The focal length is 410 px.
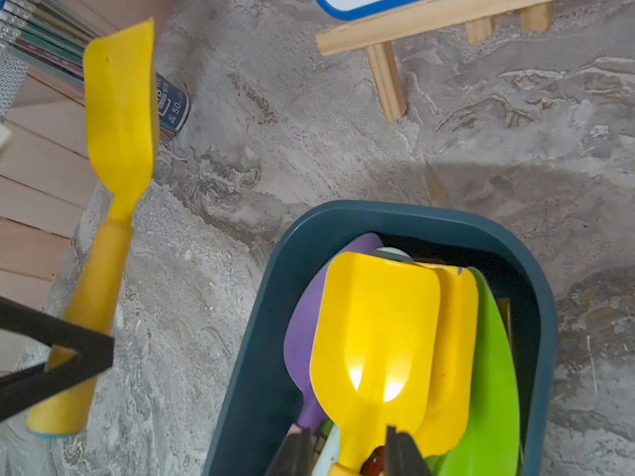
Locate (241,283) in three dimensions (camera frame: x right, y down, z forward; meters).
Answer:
(-0.066, 0.036, 0.369)

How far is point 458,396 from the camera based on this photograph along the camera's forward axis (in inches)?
7.41

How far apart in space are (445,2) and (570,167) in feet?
0.379

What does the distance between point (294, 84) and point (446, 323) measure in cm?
28.9

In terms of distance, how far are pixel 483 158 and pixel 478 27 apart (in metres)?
0.077

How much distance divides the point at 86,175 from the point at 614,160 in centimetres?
70.4

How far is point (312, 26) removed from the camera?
41.7cm

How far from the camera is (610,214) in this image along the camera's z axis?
0.210 meters

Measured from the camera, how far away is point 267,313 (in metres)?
0.261

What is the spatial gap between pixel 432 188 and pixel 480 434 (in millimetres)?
151

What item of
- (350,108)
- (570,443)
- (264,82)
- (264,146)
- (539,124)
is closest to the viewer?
(570,443)

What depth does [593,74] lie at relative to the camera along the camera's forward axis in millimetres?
234

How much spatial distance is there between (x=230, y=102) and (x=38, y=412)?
34.4 centimetres

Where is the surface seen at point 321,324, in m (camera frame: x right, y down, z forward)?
(0.003, 0.044, 0.228)

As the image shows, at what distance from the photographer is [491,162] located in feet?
0.854

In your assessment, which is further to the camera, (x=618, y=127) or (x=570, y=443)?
(x=618, y=127)

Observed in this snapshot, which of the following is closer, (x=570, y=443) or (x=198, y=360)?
(x=570, y=443)

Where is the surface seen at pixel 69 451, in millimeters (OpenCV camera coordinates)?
(-252, 203, 451)

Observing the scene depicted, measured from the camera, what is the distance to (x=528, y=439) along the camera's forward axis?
0.500 ft

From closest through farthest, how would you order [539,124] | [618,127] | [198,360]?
[618,127], [539,124], [198,360]

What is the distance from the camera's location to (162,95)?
0.484 metres

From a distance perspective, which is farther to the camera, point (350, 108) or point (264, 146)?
point (264, 146)

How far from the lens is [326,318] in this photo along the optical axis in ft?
0.747
